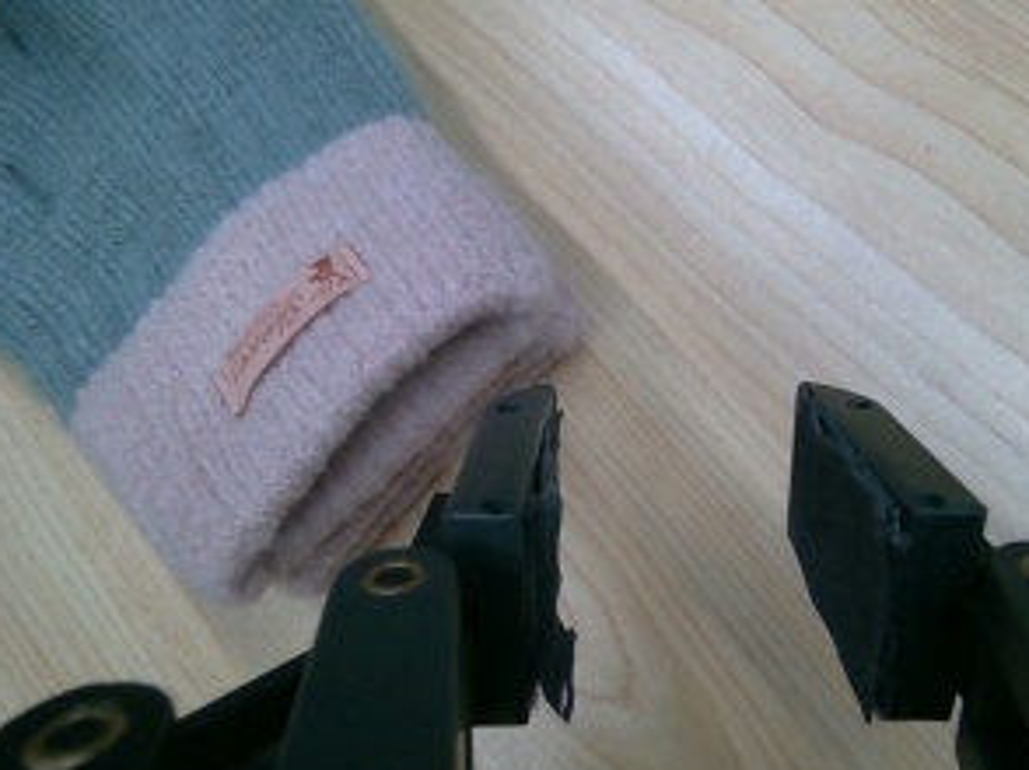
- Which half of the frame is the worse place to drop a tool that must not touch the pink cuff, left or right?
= left
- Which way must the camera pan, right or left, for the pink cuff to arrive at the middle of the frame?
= left
